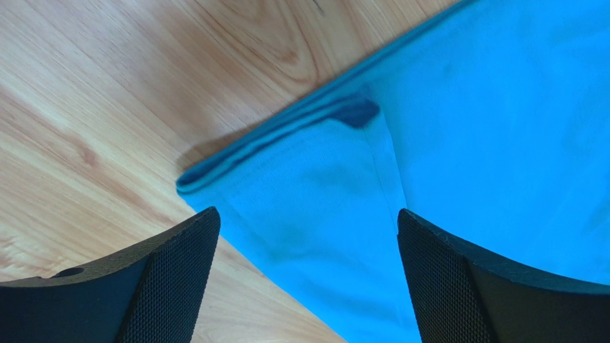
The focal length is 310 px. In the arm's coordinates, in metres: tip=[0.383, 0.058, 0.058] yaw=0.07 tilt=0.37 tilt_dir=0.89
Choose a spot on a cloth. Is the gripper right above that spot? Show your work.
Cloth: pixel (456, 131)
Spot straight below the gripper: (288, 162)
Gap right in the image ≈ 0.115 m
Gap up in the image ≈ 0.007 m
Image right, in the arm's axes = (cos(yaw), sin(yaw)) = (cos(0.07), sin(0.07)) = (0.998, 0.070)
Image up, in the arm's axes = (-sin(yaw), cos(yaw)) = (-0.070, 0.998)
Move = gap right * image right + gap up * image up = 0.115 * (0.998, 0.070) + 0.007 * (-0.070, 0.998) = (0.114, 0.015) m
Target = tip + move = (0.383, 0.058) + (0.114, 0.015) = (0.497, 0.073) m
Distance to move = sqrt(0.114^2 + 0.015^2) = 0.115 m
Lined up (within 0.02 m)? 0.115 >= 0.02, so no
